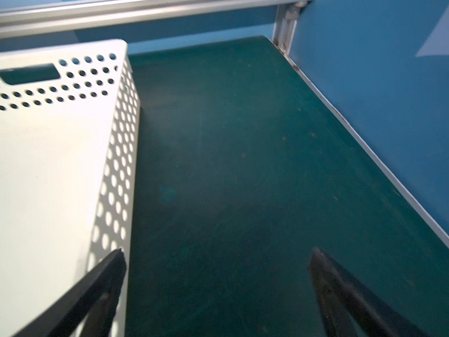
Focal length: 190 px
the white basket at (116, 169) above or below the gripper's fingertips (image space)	above
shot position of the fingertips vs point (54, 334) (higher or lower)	higher
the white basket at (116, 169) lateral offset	left: 0.08 m
